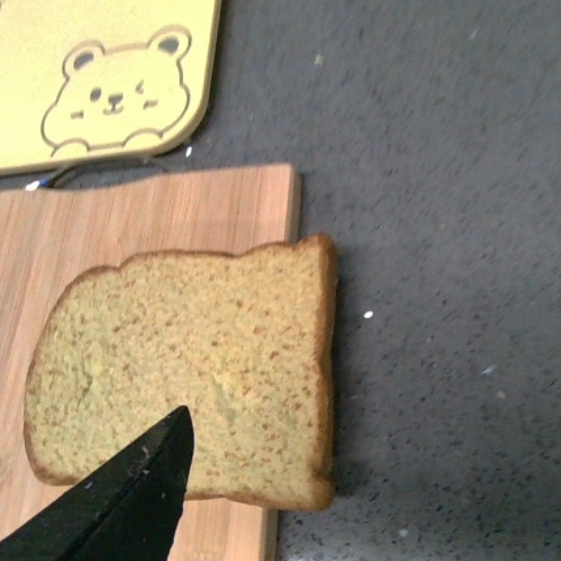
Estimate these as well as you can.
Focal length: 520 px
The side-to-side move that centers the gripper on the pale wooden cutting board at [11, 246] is 20.4 cm left.
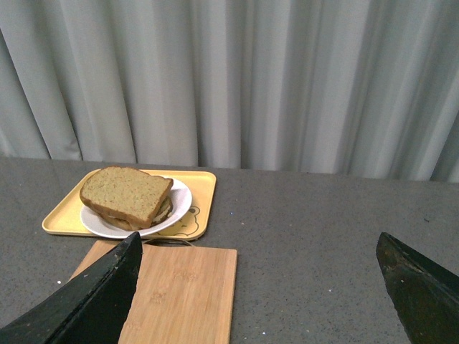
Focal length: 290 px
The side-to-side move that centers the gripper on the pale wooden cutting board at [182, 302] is 7.1 cm left.
